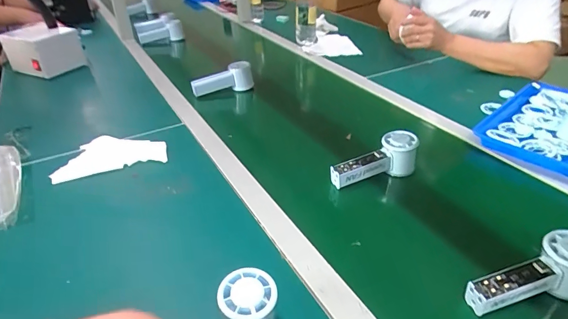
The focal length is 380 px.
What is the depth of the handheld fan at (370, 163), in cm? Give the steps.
Endpoints: (329, 167), (416, 151)
Real span ≈ 14.7 cm
Span in the image = √((416 - 329)² + (167 - 151)²) = 88 px
Distance = focal length × real span / span in the image = 380 × 14.7 / 88 = 63.5 cm
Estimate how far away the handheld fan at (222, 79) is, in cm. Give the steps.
Endpoints: (190, 85), (252, 73)
Real span ≈ 16.0 cm
Span in the image = √((252 - 190)² + (85 - 73)²) = 63 px
Distance = focal length × real span / span in the image = 380 × 16.0 / 63 = 96.5 cm
